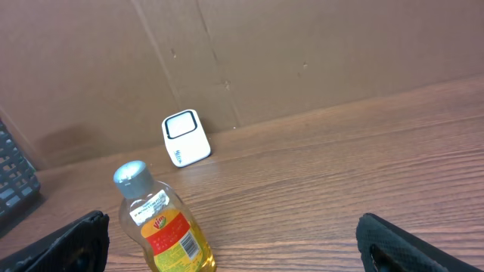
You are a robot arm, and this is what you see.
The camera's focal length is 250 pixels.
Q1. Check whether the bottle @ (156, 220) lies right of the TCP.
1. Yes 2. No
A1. 2

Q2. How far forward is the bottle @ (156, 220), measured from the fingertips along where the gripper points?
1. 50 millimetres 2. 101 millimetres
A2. 2

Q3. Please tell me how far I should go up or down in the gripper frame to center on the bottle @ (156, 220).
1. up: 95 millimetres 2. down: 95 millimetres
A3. 2

